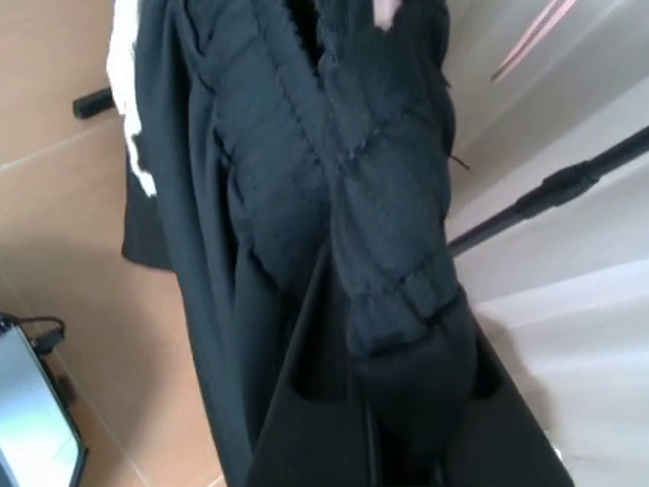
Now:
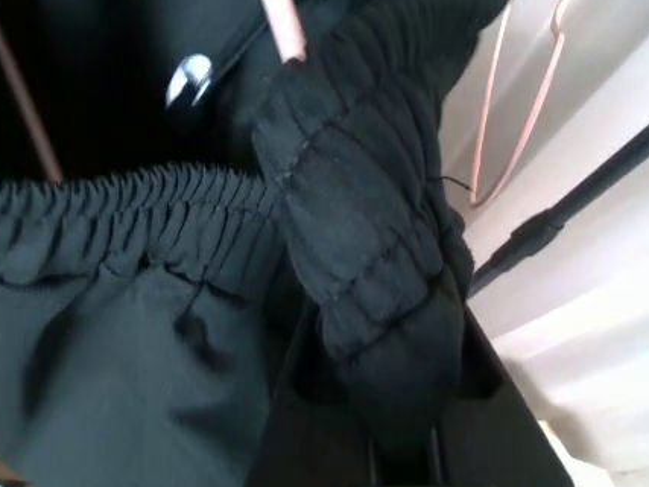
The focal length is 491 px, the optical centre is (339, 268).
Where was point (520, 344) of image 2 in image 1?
[513, 311]
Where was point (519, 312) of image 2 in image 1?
[522, 280]
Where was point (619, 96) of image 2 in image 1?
out of view
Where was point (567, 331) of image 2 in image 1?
[564, 307]
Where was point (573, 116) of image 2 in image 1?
[633, 86]
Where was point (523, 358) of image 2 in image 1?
[512, 325]
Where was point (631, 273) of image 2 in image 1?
[643, 261]
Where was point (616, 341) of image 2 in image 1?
[608, 327]
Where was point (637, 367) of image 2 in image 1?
[621, 356]
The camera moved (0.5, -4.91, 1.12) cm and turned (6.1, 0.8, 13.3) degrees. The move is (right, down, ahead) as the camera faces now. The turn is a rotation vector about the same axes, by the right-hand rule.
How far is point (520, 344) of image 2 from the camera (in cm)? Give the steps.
In image 1: (513, 311)
Lens distortion: small
Without the rotation = (513, 311) rotated by (-6.1, -0.8, -13.3) degrees = (518, 323)
Disparity in y = 323 - 344 = -21 px
Pixels from centre = 323 - 268 = 55 px
Depth = (focal length * move down - pixels from centre * move ahead) / disparity = (491 * (-4.91) - 55 * 1.12) / (-21) = (-2410.81 - 61.6) / (-21) = -2472.41 / (-21) = 117.7 cm
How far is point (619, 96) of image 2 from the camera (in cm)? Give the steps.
In image 1: out of view, so can't triangulate
Depth ~ 64.5 cm
